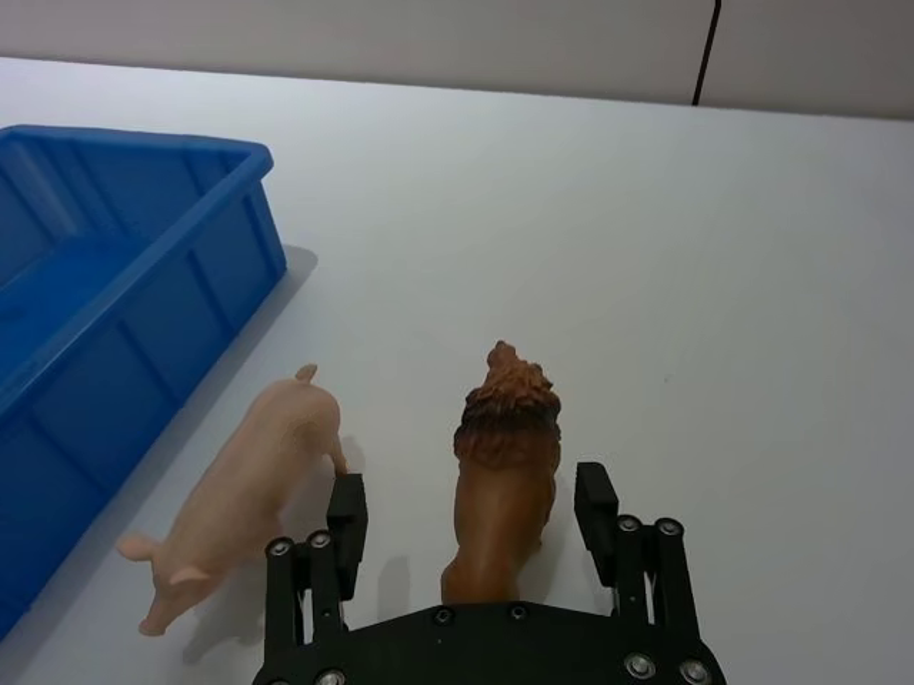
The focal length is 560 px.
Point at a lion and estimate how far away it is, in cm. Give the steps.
Position in the image: (504, 443)
Endpoints: (459, 470), (554, 479)
Span in the image = √((554 − 459)² + (479 − 470)²) = 95 px
Physical span ≈ 2.8 cm
Depth = focal length × physical span / span in the image = 560 × 2.8 / 95 = 16.5 cm
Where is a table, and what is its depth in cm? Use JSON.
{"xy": [714, 243], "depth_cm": 31.7}
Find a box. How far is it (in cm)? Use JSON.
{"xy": [172, 270], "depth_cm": 23.6}
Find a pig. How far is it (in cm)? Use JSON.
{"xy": [250, 494], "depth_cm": 17.8}
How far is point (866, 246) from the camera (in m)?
0.303
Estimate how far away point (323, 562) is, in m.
0.141
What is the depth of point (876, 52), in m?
0.379
